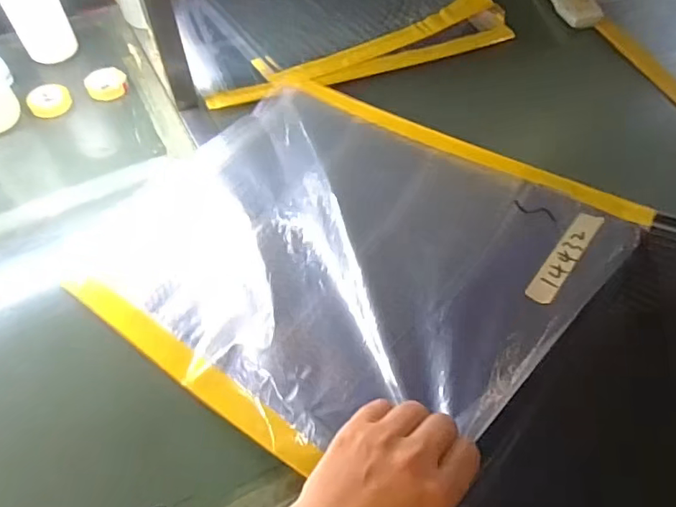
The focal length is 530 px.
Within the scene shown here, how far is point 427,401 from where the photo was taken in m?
0.374

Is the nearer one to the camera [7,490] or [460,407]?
[460,407]

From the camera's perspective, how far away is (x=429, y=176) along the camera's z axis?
1.799 feet

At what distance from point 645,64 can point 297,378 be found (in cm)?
66.5

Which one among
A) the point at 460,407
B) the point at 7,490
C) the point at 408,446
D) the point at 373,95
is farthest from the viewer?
the point at 373,95

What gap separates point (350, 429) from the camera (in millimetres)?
304

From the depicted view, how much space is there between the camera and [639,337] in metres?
0.432

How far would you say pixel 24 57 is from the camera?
750 millimetres

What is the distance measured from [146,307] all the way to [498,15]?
0.659 meters

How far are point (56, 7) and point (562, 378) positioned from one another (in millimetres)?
782

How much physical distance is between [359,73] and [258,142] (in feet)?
0.596

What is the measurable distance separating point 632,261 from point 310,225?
0.291m

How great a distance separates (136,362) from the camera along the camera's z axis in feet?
1.568

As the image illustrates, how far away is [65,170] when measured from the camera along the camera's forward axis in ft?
2.467

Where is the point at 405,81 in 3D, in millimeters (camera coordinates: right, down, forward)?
(92, -235, 717)

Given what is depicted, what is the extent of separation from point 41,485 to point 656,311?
52.0cm

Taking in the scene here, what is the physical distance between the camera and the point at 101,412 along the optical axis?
456 mm

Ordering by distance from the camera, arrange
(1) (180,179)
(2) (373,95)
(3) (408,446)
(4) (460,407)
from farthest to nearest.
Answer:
(2) (373,95)
(1) (180,179)
(4) (460,407)
(3) (408,446)

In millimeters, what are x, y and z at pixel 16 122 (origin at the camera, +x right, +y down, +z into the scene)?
(-423, -172, 691)

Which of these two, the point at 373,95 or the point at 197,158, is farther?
the point at 373,95

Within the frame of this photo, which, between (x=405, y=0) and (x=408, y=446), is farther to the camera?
(x=405, y=0)

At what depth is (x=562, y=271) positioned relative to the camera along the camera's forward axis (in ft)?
1.444

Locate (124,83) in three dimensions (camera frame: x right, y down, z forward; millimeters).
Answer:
(-285, -227, 702)
